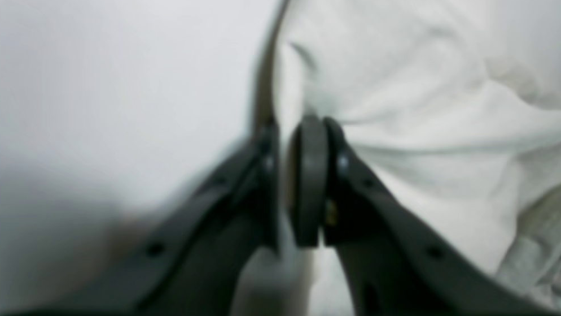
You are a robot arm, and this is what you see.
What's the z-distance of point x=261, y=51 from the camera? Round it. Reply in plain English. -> Judging by eye, point x=261, y=51 is 0.11 metres from the camera.
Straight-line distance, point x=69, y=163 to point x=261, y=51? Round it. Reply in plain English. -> distance from point x=69, y=163 to point x=261, y=51 is roughly 0.07 metres
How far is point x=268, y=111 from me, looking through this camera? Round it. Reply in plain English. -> Seen from the camera, point x=268, y=111 lies at a depth of 0.11 metres.
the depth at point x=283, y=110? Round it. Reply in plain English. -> Point x=283, y=110 is at a depth of 0.11 metres.
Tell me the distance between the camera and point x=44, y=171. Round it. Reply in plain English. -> From where the picture was taken, point x=44, y=171 is about 0.09 metres away.
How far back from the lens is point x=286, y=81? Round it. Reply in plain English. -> Along the camera's viewing axis, point x=286, y=81 is 0.11 metres out.
